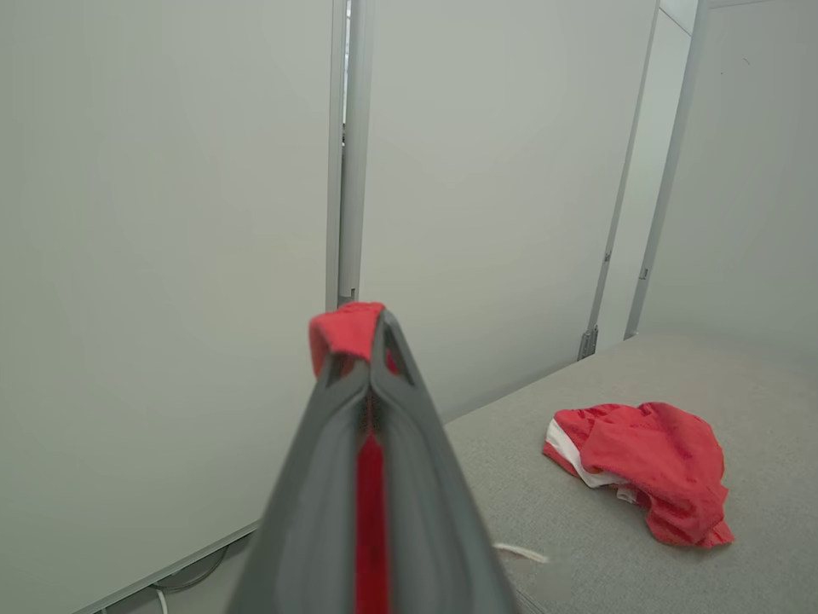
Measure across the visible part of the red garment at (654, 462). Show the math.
Physical size ≈ 12.8 cm
Opposite edges: (627, 499), (691, 415)
Size in pixels = √((691 - 627)² + (499 - 415)²) = 106 px
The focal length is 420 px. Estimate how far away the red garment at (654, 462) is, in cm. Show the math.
Distance from the camera = focal length · physical size / size in pixels = 420 · 12.8 / 106 = 50.7 cm
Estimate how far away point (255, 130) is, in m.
0.590
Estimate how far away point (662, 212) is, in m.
1.268
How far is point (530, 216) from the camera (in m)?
1.057
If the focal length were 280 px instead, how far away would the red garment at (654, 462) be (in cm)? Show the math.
Distance from the camera = focal length · physical size / size in pixels = 280 · 12.8 / 106 = 33.8 cm
